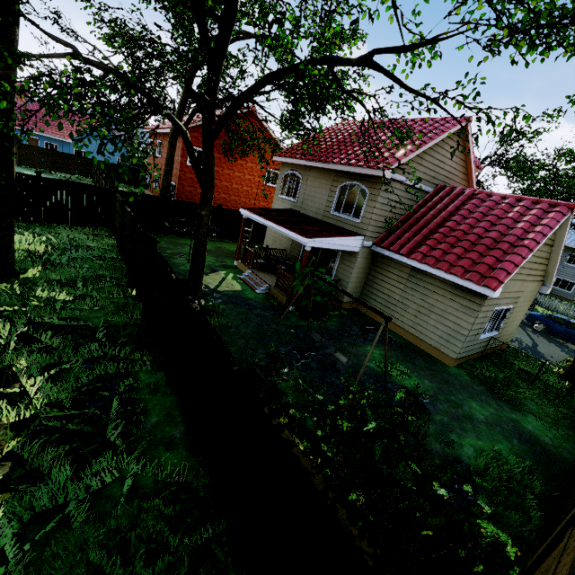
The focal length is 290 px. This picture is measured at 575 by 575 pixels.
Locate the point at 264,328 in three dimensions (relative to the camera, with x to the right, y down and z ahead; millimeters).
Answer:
(-812, 1449, 10188)

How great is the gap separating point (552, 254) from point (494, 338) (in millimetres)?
4310

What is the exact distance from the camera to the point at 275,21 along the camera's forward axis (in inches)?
210

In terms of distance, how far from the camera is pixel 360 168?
12.3m

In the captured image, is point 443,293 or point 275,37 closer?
point 275,37

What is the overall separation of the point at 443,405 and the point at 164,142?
93.2 ft

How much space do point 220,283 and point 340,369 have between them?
6.92 m

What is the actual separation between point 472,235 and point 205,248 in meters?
9.97

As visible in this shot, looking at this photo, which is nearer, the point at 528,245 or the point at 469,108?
the point at 469,108

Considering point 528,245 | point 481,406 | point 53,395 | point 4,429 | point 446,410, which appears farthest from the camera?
point 528,245

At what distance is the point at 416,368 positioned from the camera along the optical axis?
10117 millimetres

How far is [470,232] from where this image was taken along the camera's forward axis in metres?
11.3

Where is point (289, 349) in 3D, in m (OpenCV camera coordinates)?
(0.07, 1.99, 9.30)

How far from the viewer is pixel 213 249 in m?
18.3

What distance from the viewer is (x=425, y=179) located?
44.1 ft

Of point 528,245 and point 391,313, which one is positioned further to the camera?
point 391,313

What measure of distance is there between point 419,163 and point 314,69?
20.0 ft

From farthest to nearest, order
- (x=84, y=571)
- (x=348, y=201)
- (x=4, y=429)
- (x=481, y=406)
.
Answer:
(x=348, y=201) > (x=481, y=406) > (x=4, y=429) > (x=84, y=571)

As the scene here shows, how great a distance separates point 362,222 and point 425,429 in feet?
28.2

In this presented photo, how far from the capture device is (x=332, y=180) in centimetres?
1431

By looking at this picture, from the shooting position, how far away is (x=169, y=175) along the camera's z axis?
64.8ft

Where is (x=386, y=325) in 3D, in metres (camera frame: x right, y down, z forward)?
(2.44, 0.94, 7.07)

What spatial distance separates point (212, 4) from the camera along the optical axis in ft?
28.8
